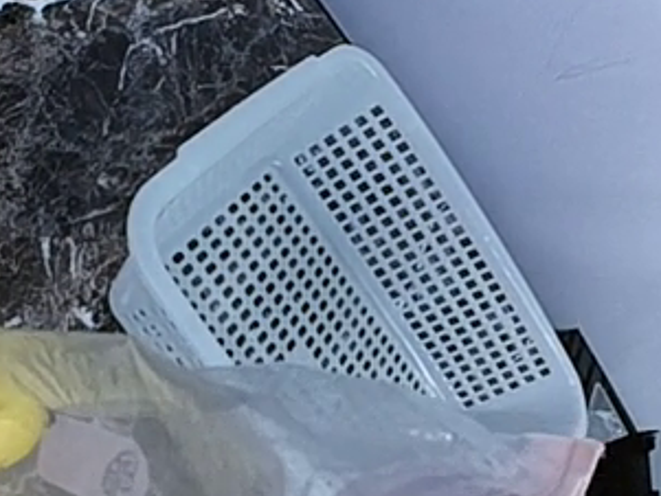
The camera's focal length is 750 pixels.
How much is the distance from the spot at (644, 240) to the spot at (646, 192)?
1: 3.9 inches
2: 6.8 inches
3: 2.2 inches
3

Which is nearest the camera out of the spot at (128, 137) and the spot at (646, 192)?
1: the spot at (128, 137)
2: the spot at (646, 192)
1

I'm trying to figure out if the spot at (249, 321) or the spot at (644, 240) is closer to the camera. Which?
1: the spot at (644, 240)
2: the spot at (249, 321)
2

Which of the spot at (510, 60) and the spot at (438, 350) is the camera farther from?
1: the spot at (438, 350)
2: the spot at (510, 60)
2

